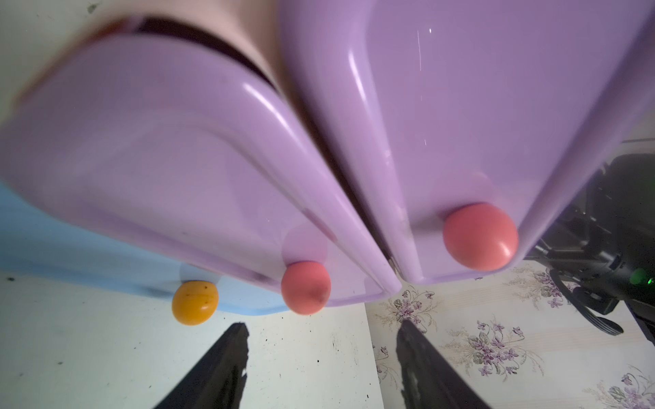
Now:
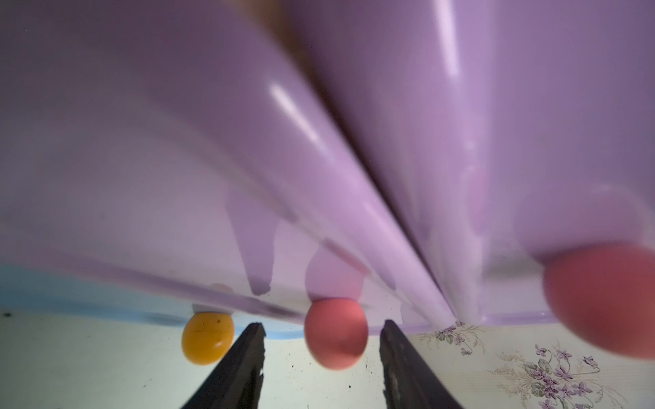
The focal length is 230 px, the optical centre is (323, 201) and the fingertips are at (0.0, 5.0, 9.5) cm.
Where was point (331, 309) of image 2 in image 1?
[303, 270]
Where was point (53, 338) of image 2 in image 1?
[52, 301]
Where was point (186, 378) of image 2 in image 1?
[173, 342]
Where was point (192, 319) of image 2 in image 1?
[182, 286]
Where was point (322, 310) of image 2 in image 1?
[296, 271]
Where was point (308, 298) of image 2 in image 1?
[284, 263]
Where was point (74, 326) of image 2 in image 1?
[70, 293]
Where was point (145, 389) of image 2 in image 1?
[135, 351]
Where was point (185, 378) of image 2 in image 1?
[174, 339]
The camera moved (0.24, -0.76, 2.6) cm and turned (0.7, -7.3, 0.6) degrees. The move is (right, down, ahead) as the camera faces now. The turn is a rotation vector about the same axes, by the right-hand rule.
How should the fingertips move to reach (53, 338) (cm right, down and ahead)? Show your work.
In image 1: (52, 301)
Lens distortion: small
With the camera's turn undone = (52, 301) rotated by (-0.7, 7.3, -0.6) degrees = (113, 294)
Disparity in x = 113 - 53 = 60 px
Pixels from centre = 113 - 323 = -210 px
Depth = (focal length × move right - pixels from centre × move ahead) / disparity = (230 × 0.24 - (-210) × 2.6) / 60 = (55.2 - (-546)) / 60 = 601.2 / 60 = 10.0 cm
Right of the camera ≈ -11.8 cm
Down from the camera ≈ 5.6 cm
From the fingertips = (right, down, depth) - fingertips = (-11.8, 5.6, 10.0) - (0.0, 5.0, 9.5) = (-11.8, 0.6, 0.5) cm
Would closing now pinch that exact spot? no
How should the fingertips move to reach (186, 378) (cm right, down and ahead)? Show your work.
In image 1: (173, 342)
Lens distortion: small
With the camera's turn undone = (173, 342) rotated by (-0.7, 7.3, -0.6) degrees = (212, 337)
Disparity in y = 337 - 378 = -41 px
Pixels from centre = 337 - 201 = 136 px
Depth = (focal length × move down - pixels from centre × move ahead) / disparity = (230 × (-0.76) - 136 × 2.6) / (-41) = (-174.8 - 353.6) / (-41) = -528.4 / (-41) = 12.9 cm
Right of the camera ≈ -7.7 cm
Down from the camera ≈ 9.3 cm
From the fingertips = (right, down, depth) - fingertips = (-7.7, 9.3, 12.9) - (0.0, 5.0, 9.5) = (-7.7, 4.3, 3.4) cm
Would closing now pinch that exact spot? no
